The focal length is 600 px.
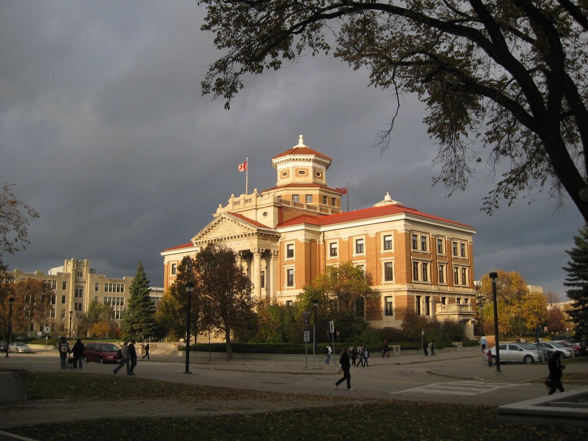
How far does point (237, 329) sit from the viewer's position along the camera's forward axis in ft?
171

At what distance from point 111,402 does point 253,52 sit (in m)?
9.84

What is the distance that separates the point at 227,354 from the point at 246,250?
28.0 meters

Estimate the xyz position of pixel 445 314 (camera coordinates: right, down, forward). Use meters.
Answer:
(18.05, 11.22, 71.19)

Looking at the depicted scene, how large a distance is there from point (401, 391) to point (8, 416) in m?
16.0

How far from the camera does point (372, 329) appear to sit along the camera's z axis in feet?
213

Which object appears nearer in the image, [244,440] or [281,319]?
[244,440]

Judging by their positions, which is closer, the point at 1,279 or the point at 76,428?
the point at 76,428

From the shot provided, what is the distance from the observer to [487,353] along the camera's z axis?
3731cm

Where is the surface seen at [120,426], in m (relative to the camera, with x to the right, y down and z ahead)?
(-3.24, 3.83, 11.16)

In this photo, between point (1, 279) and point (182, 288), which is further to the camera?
point (182, 288)

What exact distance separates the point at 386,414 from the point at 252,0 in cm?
1012

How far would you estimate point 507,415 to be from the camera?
1229cm

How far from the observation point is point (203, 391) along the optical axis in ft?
67.3

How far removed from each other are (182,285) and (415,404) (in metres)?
39.6

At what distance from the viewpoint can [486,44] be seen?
501 inches

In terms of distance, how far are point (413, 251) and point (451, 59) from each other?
188 ft

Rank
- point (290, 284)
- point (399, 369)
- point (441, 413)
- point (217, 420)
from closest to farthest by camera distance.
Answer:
point (217, 420), point (441, 413), point (399, 369), point (290, 284)

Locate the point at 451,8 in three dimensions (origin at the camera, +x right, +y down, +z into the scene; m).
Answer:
(3.82, -5.13, 14.52)

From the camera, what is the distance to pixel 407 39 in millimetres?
15086

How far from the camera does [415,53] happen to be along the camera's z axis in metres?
14.9

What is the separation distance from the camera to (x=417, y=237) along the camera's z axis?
2852 inches

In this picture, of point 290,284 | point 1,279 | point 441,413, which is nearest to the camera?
point 441,413
